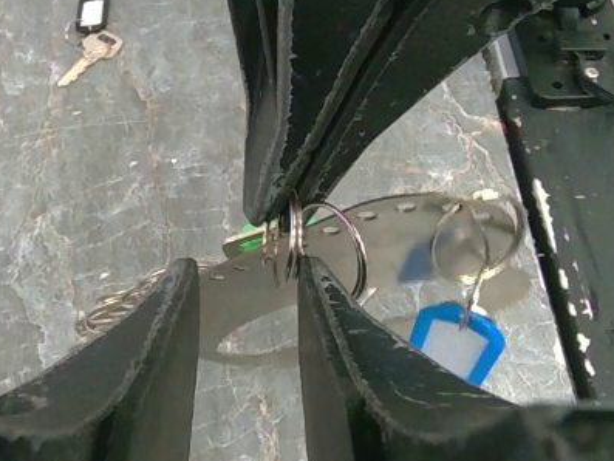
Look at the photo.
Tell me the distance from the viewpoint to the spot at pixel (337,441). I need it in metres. That's 0.079 metres.
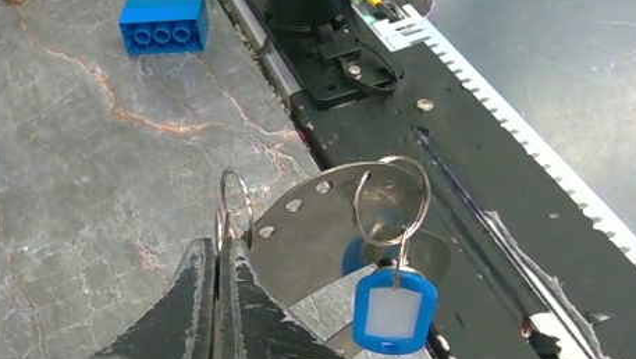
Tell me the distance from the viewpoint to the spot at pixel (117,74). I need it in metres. That's 0.459 metres.
